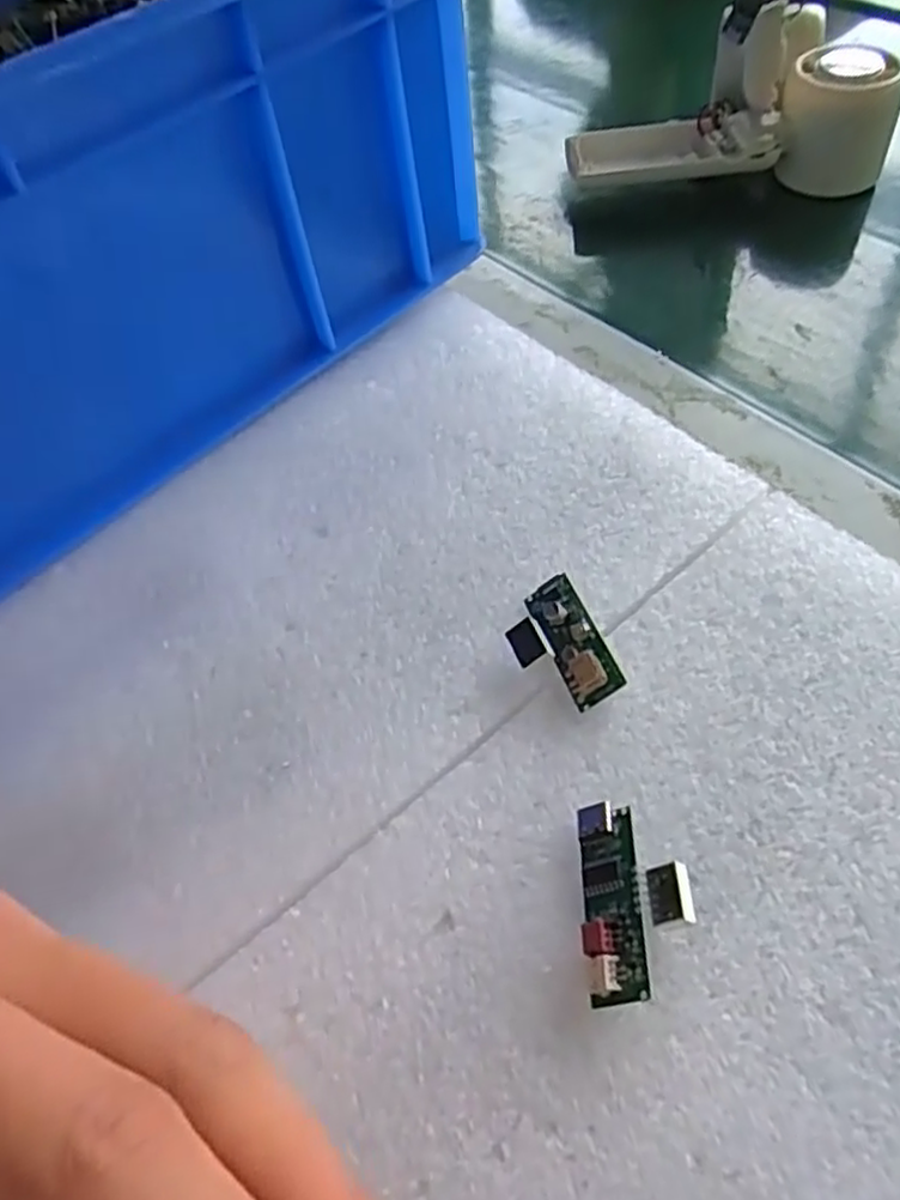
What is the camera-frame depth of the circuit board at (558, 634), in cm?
21.5
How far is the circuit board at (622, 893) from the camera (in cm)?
17.3
